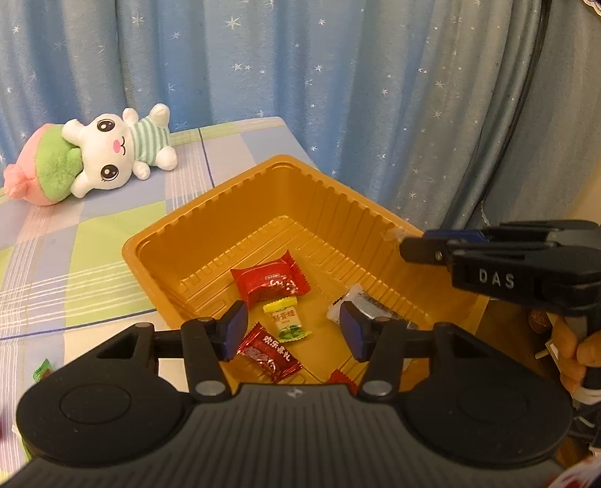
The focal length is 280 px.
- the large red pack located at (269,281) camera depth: 250 mm
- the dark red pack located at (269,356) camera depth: 219 mm
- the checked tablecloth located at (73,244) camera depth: 301 mm
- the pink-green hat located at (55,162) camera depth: 294 mm
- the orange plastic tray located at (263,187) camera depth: 313 mm
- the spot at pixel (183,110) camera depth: 587 mm
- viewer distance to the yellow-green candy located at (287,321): 243 mm
